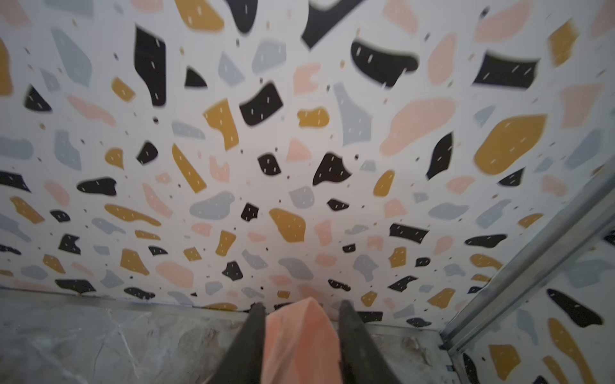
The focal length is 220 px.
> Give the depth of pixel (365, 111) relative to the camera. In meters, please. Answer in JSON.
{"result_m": 0.207}
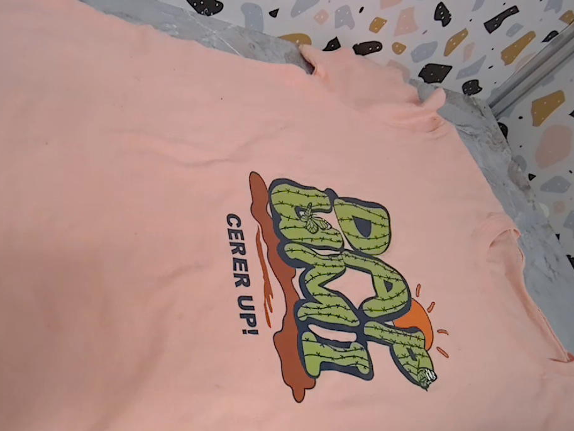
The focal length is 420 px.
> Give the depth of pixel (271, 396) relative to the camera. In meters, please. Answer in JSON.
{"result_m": 0.303}
